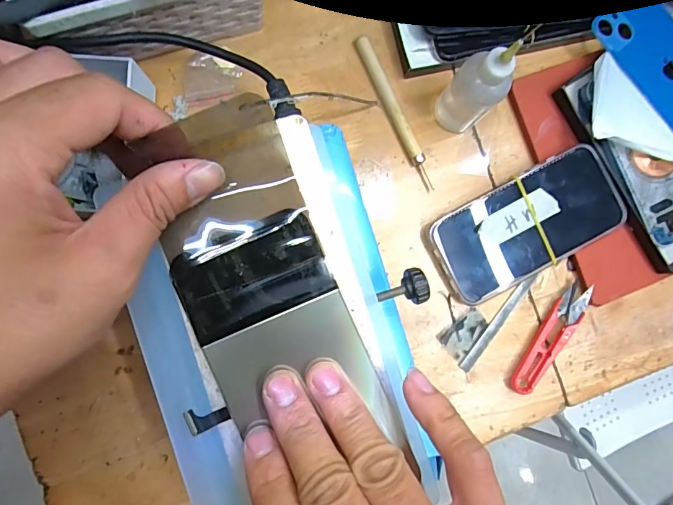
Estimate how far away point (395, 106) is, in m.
0.328
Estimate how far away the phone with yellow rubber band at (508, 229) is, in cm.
33.3
